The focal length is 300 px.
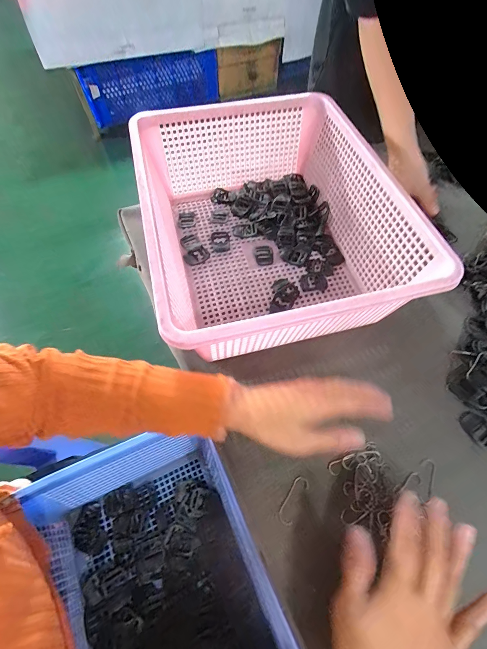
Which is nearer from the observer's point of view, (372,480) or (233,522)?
(372,480)

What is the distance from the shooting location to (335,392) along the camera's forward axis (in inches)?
11.40

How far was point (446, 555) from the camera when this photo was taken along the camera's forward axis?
0.810 ft

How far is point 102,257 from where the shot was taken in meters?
1.34

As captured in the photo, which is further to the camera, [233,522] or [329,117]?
[329,117]

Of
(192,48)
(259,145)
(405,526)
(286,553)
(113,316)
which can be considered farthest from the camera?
(192,48)

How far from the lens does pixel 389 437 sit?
1.131 ft

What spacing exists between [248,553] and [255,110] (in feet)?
2.07

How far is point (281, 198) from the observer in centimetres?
52.7

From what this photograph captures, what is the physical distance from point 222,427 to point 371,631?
18.0cm

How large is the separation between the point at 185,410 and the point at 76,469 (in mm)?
172

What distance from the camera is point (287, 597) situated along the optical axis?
0.918ft

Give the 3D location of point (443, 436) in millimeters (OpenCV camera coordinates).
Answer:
(230, 130, 348)

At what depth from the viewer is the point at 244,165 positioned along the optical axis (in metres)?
0.54

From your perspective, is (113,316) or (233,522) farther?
(113,316)

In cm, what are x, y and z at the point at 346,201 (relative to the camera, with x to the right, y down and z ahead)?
(15.8, -18.8, 46.1)

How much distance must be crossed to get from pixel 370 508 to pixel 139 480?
11.80 inches

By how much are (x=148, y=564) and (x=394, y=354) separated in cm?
41.0

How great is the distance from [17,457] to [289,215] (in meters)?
0.59

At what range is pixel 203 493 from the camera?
1.348ft

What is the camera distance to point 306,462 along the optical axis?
32.8 centimetres

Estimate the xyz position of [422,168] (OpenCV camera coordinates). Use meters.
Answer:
(0.263, -0.230, 0.442)

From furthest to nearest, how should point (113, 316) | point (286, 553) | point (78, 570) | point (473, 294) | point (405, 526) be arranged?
point (113, 316) → point (473, 294) → point (78, 570) → point (286, 553) → point (405, 526)
